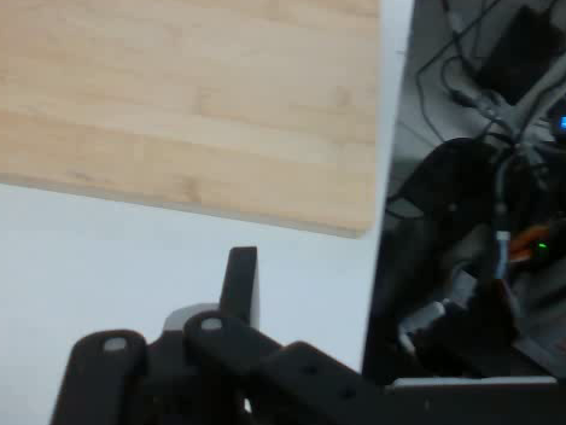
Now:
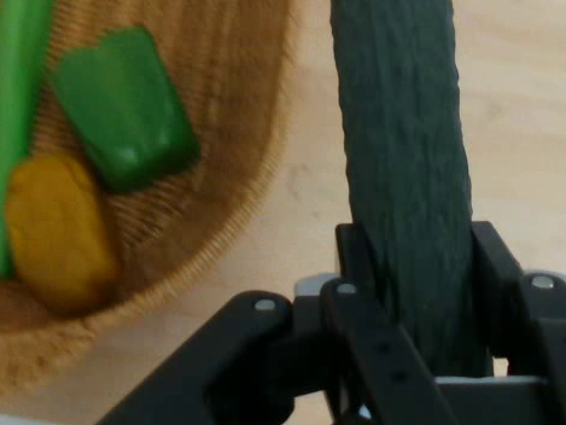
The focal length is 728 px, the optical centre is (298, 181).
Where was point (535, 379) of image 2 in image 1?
on the gripper
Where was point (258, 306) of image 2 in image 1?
on the gripper
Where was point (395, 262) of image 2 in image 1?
out of view
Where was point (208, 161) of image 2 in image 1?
out of view
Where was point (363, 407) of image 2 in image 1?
on the gripper
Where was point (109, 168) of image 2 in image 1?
out of view
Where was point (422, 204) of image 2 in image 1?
out of view
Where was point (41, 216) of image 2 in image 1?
out of view
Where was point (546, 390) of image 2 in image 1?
on the gripper
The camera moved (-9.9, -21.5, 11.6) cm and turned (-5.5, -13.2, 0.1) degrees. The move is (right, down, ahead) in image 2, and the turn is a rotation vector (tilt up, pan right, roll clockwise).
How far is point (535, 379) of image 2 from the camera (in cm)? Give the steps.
In image 1: it moves with the camera, so can't triangulate
Depth by eye ~ 11.8 cm
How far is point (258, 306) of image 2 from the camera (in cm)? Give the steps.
In image 1: it moves with the camera, so can't triangulate
Depth by eye ~ 14.6 cm
